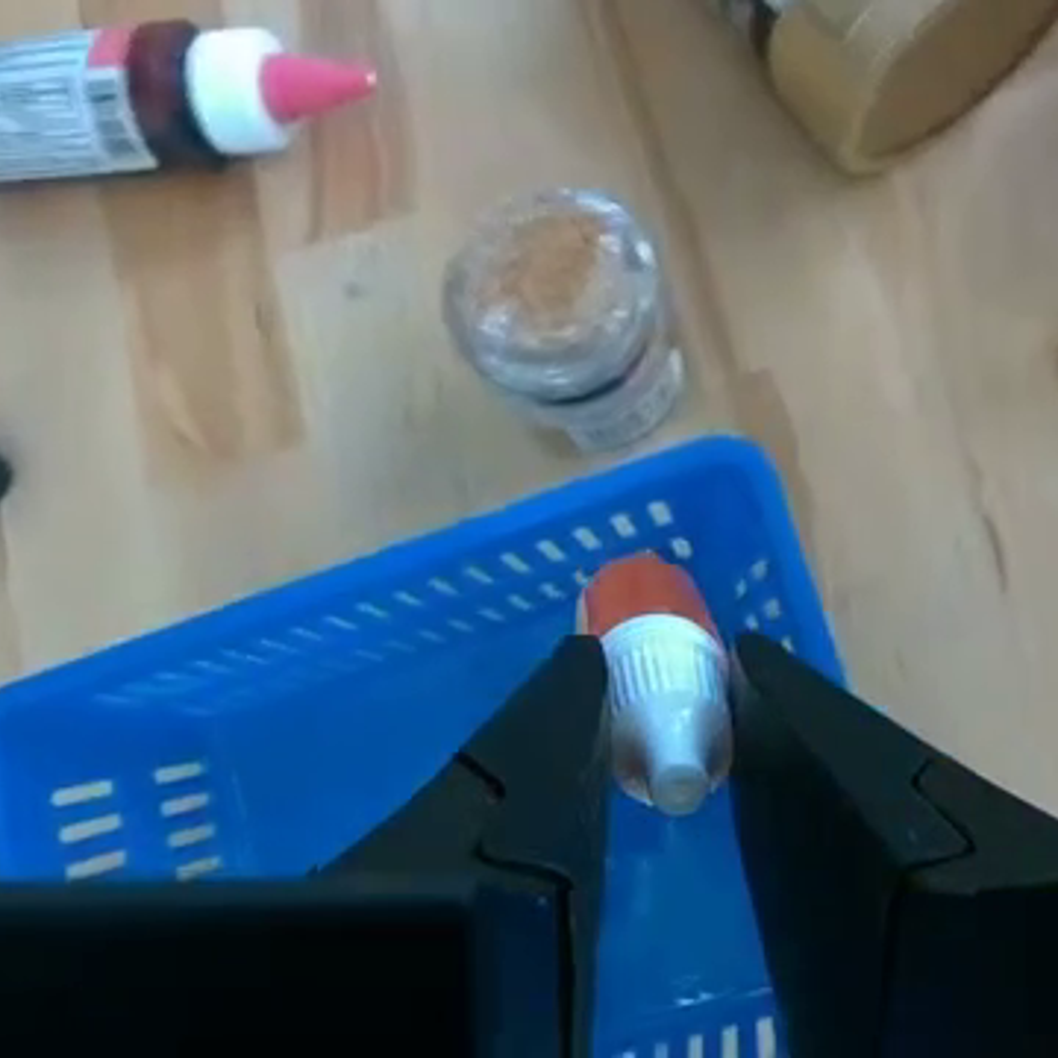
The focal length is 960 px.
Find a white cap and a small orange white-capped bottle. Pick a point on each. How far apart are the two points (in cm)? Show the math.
White cap: at (668, 665), depth: about 10.2 cm
Small orange white-capped bottle: at (642, 603), depth: about 11.9 cm
Difference in the image plane: about 0.5 cm
Depth difference = 11.9 - 10.2 = 1.7 cm
Total distance = sqrt(difference in the image plane^2 + depth difference^2) = sqrt(0.5^2 + 1.7^2) = 1.8 cm
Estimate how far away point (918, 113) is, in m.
0.194
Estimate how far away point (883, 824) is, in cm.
6.4
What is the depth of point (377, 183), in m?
0.241
